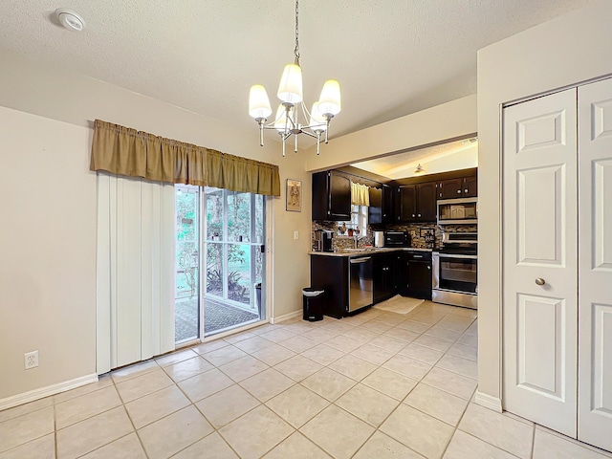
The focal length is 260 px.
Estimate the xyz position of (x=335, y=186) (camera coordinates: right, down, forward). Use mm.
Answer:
(469, -684, 4164)

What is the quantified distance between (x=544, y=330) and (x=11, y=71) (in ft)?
13.8

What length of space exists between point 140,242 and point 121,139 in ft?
3.15

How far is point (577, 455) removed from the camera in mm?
1457

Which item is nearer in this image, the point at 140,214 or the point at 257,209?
the point at 140,214

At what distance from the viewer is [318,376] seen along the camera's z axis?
7.52 feet

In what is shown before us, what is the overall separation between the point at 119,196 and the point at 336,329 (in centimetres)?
287

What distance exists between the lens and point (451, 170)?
5176 millimetres

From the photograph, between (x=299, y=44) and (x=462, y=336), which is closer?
(x=299, y=44)

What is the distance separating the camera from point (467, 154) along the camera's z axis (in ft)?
16.7

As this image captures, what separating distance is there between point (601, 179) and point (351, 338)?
257 cm

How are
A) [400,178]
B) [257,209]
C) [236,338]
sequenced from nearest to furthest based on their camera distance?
[236,338], [257,209], [400,178]

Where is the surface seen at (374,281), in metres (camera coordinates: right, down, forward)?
(1.17, 0.89, 4.41)

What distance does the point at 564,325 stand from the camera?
1623 millimetres

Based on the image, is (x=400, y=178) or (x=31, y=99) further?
(x=400, y=178)

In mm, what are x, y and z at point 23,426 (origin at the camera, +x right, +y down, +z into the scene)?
(-1844, 1289, 1690)

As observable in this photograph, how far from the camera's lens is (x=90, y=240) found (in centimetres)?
224

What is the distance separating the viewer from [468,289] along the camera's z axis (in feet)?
14.4

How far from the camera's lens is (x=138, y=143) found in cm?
243

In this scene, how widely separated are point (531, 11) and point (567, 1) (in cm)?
21

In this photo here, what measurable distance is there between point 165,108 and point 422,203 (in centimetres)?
469

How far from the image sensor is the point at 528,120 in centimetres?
175

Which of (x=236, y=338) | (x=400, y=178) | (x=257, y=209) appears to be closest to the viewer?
(x=236, y=338)
